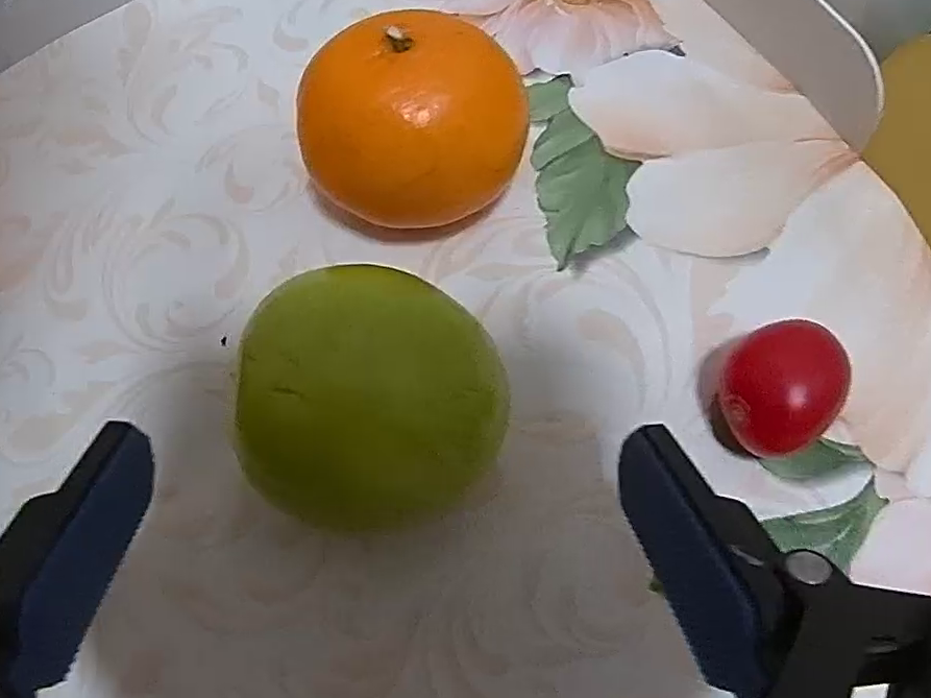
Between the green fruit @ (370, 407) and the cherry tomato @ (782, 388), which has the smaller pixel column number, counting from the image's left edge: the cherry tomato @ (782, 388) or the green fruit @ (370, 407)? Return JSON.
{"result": "the green fruit"}

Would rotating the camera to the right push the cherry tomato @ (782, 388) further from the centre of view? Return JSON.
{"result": "no"}

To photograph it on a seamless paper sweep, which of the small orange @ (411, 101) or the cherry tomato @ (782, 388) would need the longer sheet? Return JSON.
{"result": "the small orange"}

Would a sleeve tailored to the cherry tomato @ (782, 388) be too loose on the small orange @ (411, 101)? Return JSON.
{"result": "no"}

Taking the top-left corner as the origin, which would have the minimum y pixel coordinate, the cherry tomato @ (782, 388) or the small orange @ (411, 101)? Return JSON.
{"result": "the small orange"}

